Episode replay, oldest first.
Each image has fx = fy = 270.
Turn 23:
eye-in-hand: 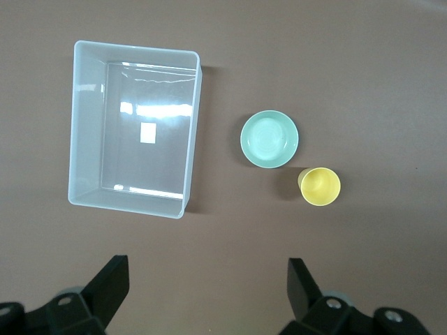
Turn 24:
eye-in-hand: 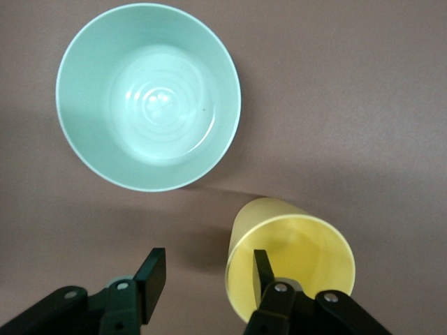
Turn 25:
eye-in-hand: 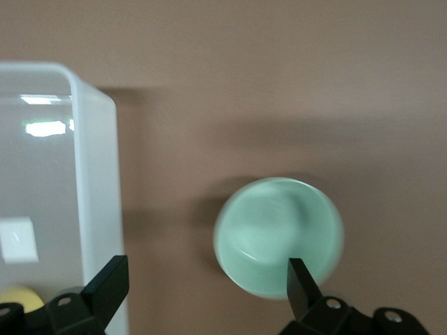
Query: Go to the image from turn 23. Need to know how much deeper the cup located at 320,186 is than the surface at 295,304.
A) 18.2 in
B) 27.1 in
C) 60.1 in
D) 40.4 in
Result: A
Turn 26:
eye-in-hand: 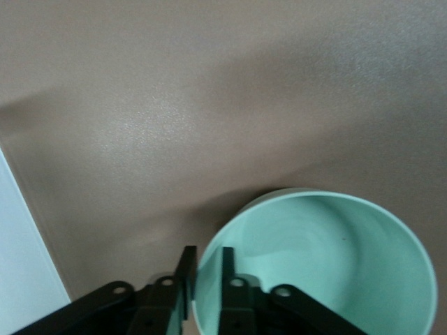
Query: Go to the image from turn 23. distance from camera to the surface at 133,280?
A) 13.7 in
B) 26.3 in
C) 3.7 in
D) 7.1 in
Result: B
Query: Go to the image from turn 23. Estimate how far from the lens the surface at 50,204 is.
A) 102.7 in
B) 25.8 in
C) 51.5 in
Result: B
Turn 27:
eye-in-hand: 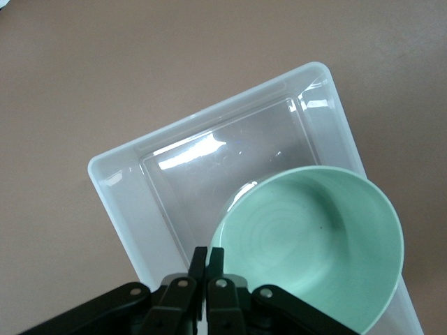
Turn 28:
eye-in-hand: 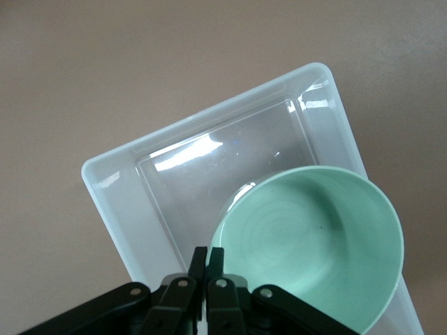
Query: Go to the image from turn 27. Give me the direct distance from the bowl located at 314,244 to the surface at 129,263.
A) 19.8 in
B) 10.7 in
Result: B
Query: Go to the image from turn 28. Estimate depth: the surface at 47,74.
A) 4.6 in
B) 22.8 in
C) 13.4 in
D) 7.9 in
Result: C
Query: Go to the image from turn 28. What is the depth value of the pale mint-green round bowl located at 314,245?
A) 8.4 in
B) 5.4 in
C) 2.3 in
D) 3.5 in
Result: A
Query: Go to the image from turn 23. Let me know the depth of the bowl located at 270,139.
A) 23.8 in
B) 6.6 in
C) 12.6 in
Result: A
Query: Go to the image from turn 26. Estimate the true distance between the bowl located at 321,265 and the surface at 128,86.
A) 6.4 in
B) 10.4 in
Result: A
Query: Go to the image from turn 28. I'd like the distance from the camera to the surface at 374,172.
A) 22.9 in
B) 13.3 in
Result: B
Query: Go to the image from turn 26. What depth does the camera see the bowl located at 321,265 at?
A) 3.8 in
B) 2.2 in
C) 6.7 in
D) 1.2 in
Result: C
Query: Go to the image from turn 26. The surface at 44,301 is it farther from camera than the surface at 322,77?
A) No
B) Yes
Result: B
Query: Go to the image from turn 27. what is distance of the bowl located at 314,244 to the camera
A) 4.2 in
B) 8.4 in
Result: B
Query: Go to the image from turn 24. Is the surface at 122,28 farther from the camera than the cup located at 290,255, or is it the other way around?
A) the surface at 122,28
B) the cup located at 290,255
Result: B
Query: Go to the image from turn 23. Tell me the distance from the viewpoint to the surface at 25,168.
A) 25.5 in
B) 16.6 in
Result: A
